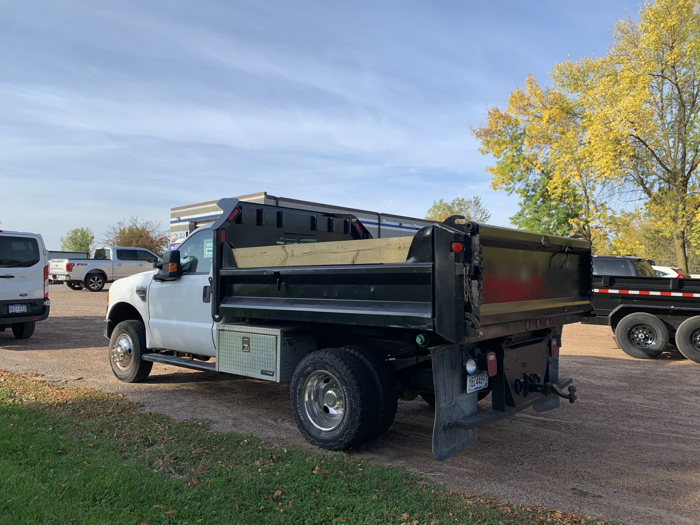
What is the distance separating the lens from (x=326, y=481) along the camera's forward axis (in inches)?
151

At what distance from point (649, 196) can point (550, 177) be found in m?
4.83

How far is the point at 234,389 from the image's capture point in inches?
278

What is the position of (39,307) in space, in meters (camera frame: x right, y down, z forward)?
(-6.36, 0.93, 10.97)

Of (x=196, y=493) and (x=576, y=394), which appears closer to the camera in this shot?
(x=196, y=493)

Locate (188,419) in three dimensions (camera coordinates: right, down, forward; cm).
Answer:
(-167, 162, 552)

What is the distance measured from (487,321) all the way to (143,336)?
4890mm

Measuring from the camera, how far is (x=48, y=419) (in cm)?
526

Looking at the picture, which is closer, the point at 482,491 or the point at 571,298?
the point at 482,491

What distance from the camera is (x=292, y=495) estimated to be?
142 inches

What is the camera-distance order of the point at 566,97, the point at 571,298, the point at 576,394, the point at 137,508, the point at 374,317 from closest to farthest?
the point at 137,508 < the point at 374,317 < the point at 571,298 < the point at 576,394 < the point at 566,97

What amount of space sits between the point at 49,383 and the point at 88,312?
10.4 metres

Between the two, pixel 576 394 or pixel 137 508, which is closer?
pixel 137 508

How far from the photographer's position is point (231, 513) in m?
3.32

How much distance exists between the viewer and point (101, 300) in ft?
67.8

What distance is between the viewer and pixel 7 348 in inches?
405

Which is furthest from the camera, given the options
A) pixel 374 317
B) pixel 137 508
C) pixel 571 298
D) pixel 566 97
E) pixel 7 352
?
pixel 566 97

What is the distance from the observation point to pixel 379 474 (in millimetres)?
4004

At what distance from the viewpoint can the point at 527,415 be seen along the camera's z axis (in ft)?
19.9

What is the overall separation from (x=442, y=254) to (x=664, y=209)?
19.2 m

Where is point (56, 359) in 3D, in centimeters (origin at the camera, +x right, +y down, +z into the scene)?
(-497, 164, 907)

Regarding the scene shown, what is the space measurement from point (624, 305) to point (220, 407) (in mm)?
7849

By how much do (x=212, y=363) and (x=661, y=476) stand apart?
177 inches
